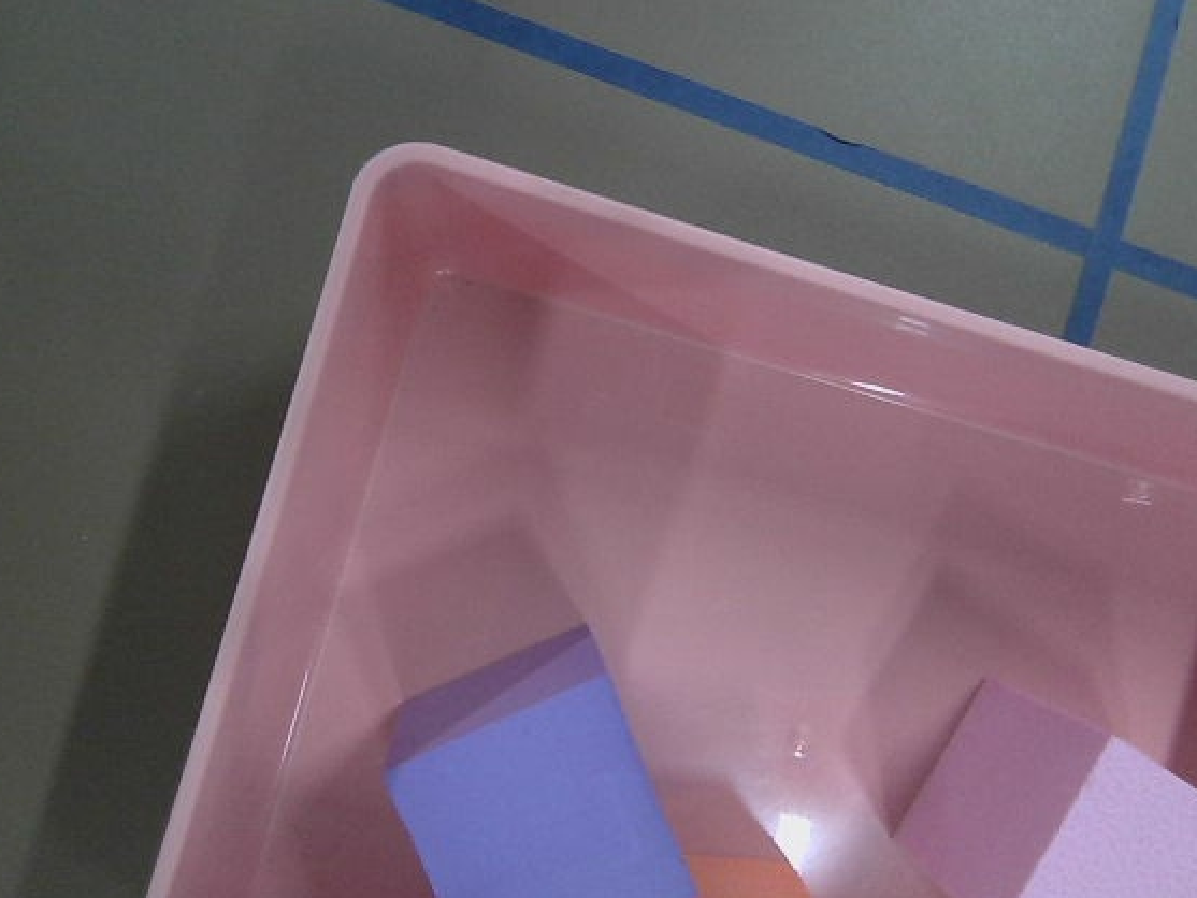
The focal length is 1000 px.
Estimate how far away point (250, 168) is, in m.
0.304
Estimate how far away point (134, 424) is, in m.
0.300
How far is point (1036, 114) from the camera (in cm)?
32.9
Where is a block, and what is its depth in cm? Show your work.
Pixel: (516, 783)
Endpoints: (419, 852), (642, 762)
Span in the image = √((642 - 419)² + (852 - 762)²) = 240 px
Real span ≈ 5.7 cm
Distance = focal length × real span / span in the image = 1000 × 5.7 / 240 = 23.8 cm
